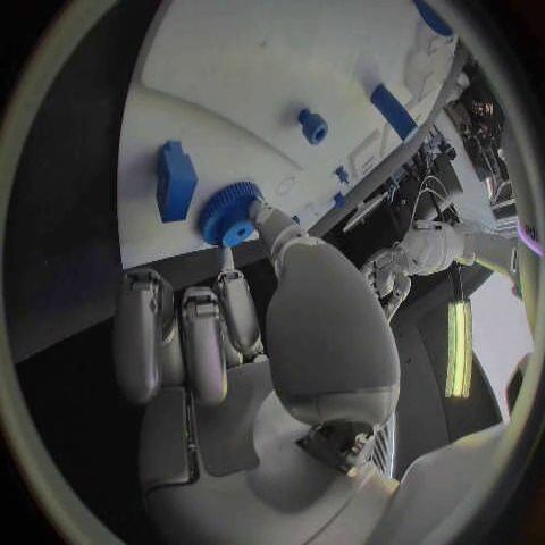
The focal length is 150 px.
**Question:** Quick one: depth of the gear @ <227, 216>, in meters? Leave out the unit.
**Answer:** 0.112

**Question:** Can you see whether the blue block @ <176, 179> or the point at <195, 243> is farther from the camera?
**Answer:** point at <195, 243>

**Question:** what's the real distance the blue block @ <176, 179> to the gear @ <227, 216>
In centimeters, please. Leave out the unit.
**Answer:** 6.3

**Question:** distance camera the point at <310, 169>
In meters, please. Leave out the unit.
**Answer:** 0.152

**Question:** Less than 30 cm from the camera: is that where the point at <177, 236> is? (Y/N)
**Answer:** Y.

